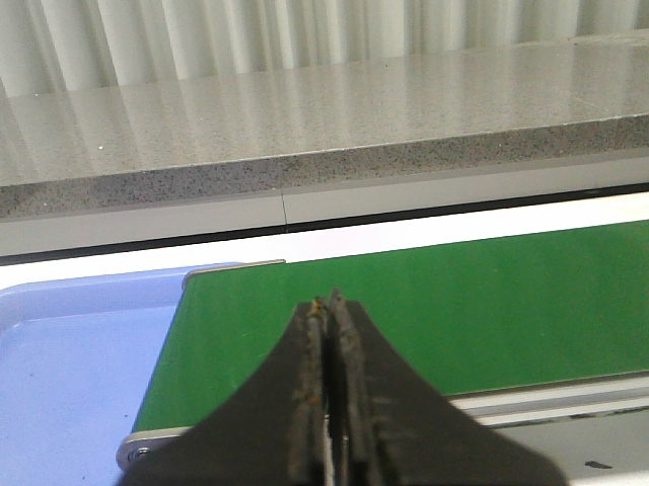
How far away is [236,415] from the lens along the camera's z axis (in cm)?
7.2

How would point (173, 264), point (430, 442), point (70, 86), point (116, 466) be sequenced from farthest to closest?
point (70, 86)
point (173, 264)
point (116, 466)
point (430, 442)

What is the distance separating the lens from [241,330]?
12.45 inches

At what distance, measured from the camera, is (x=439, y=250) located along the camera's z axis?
37.5cm

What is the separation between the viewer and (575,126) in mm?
543

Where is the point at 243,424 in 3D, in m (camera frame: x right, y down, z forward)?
(-0.011, 0.028, 0.069)

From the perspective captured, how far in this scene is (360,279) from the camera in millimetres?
352

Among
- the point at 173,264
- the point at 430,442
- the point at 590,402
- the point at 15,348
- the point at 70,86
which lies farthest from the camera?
the point at 70,86

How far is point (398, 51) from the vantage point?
3.442 feet

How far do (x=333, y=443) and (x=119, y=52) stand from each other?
3.513ft

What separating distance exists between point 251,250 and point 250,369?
27.2 cm

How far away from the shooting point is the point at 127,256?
22.31 inches

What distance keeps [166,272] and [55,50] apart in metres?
0.786

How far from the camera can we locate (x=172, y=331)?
322mm

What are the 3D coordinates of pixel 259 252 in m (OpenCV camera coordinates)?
(-0.073, 0.035, 0.545)

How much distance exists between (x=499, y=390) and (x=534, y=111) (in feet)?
1.409

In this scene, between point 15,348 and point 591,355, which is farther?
point 15,348

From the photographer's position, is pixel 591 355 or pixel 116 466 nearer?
pixel 591 355

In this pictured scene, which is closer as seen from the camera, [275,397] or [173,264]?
[275,397]

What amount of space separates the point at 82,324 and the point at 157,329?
75 mm

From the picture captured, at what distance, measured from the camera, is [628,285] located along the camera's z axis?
316 millimetres

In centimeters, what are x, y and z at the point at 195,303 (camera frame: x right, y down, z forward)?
(-9.1, 5.8, 34.8)

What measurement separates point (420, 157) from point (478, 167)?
7.0cm
